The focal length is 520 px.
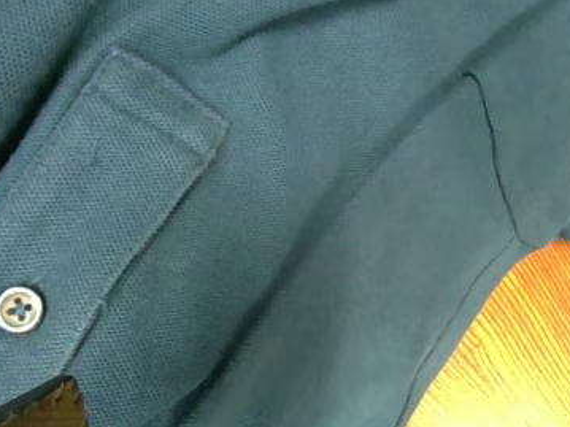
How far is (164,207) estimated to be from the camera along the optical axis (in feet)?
0.453

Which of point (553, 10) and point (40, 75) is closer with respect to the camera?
point (40, 75)

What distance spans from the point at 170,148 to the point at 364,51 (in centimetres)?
6.4

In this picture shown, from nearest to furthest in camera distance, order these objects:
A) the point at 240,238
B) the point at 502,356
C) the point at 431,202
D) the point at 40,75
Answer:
the point at 40,75 → the point at 240,238 → the point at 431,202 → the point at 502,356

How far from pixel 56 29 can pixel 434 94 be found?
0.347 feet

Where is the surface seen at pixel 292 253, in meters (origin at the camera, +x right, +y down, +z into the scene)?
(0.003, 0.012, 0.156)

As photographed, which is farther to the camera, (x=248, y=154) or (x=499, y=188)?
(x=499, y=188)

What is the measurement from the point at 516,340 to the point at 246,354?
138 millimetres

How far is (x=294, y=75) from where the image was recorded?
149 mm

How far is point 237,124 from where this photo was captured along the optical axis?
14.6 cm

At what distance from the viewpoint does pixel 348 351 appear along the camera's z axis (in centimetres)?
17.2

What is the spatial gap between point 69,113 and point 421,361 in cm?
15.1

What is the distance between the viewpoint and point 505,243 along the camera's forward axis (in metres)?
0.195

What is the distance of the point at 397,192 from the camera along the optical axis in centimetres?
16.4

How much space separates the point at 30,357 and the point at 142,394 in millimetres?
29

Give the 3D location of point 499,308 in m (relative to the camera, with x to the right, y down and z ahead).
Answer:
(0.096, 0.042, 0.221)

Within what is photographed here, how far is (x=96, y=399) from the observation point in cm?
13.6

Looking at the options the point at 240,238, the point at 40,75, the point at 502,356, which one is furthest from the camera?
the point at 502,356

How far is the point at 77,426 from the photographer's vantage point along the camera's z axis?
3.83 inches

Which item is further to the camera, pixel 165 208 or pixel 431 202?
pixel 431 202

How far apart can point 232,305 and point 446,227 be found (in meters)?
0.079

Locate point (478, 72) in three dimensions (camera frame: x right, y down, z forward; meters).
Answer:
(0.062, -0.045, 0.158)

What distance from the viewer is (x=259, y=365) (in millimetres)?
156
